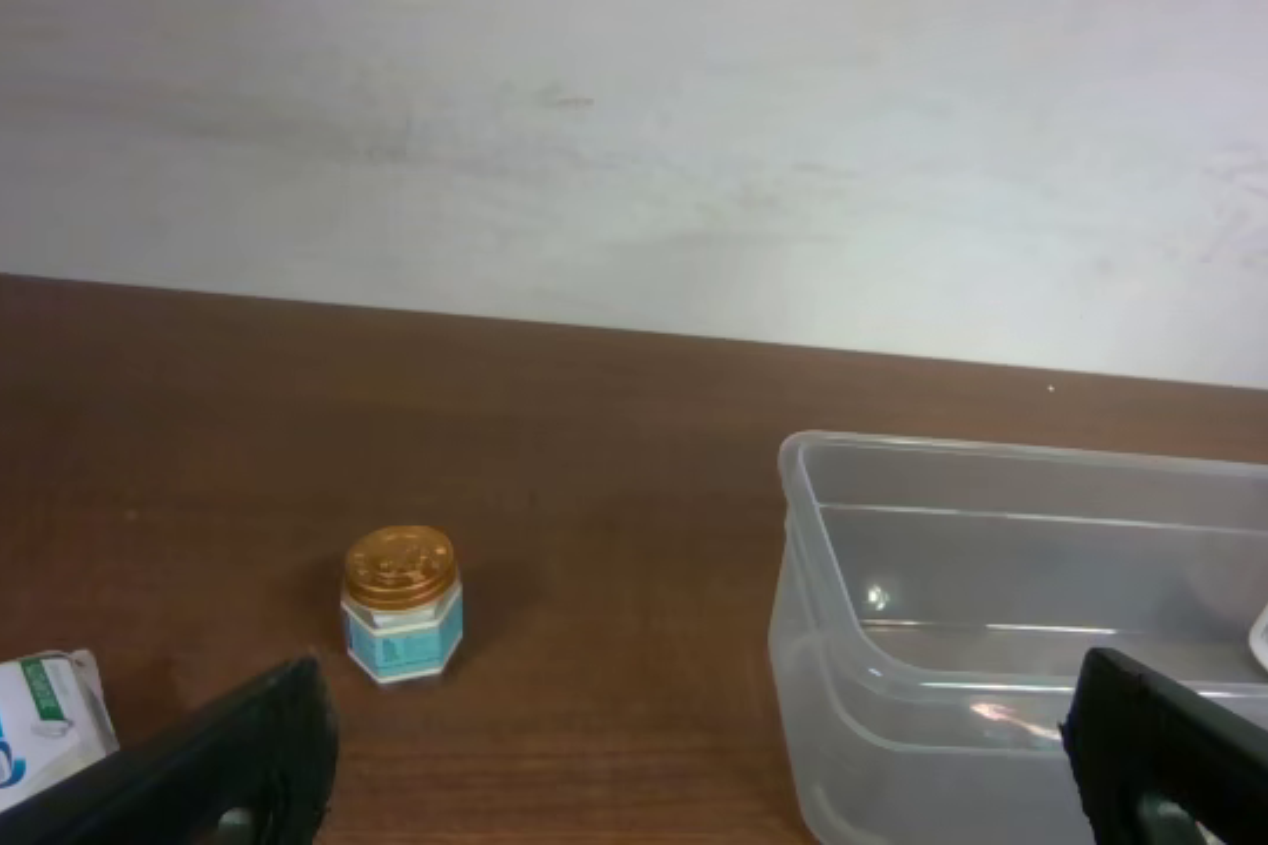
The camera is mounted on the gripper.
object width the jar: 4.2 cm
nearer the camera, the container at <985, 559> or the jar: The jar
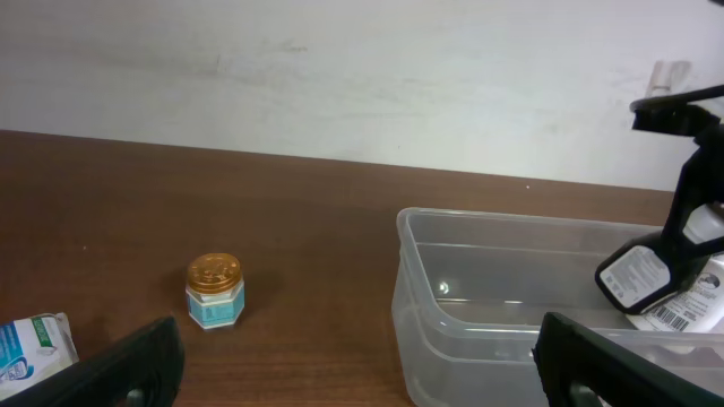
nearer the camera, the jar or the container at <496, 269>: The jar
